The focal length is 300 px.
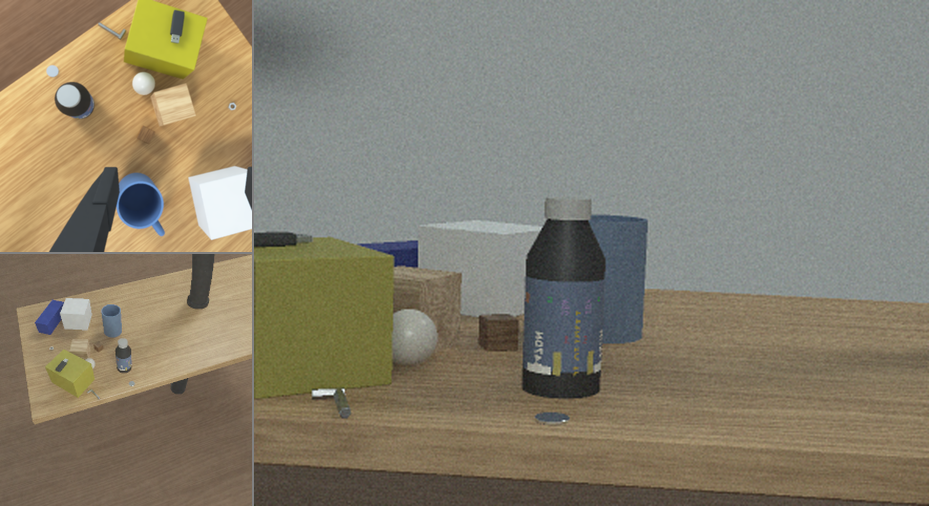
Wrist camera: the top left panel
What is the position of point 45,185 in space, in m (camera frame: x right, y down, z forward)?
(-0.139, 0.104, 0.536)

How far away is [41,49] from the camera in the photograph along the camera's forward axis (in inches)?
46.42

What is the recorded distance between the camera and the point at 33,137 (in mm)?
538

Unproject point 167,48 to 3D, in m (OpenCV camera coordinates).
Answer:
(0.065, -0.121, 0.462)

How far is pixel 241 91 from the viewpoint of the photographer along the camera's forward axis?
1.802 feet

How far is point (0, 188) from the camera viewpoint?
534 millimetres

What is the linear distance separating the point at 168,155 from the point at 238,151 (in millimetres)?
135

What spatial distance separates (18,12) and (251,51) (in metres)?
0.95

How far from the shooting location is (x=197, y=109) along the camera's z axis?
54.6cm

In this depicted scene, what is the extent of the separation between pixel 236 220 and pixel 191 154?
0.456 feet

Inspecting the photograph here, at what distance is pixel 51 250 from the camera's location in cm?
12.9

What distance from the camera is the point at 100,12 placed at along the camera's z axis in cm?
118.9

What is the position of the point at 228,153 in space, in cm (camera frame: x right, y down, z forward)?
(19.4, 5.2, 54.6)

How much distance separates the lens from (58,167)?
1.763 ft

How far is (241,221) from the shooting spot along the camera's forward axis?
1.526ft
